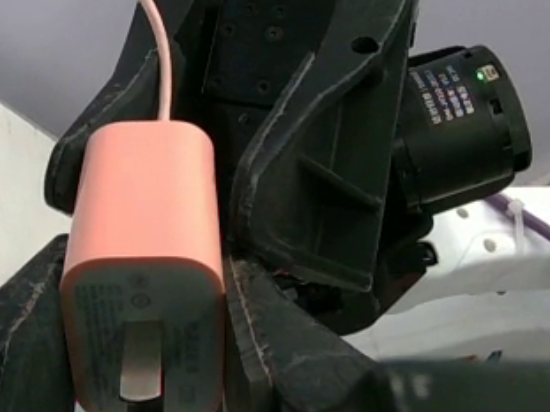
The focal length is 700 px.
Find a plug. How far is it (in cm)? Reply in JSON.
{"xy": [142, 278], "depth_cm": 11.2}
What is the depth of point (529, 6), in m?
0.617
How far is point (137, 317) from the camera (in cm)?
11.7
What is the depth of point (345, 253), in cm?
18.8
